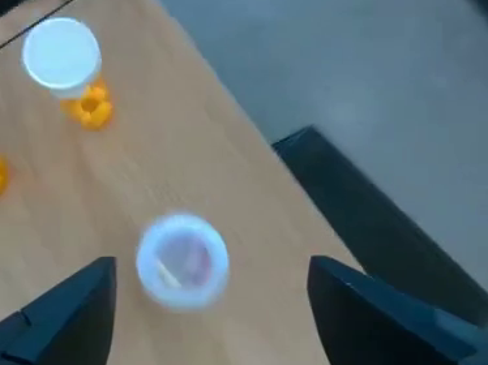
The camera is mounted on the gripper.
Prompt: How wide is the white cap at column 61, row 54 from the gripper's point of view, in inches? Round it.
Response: Around 1 in, I'd say.

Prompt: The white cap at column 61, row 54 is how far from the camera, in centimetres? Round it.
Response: I'd estimate 15 cm.

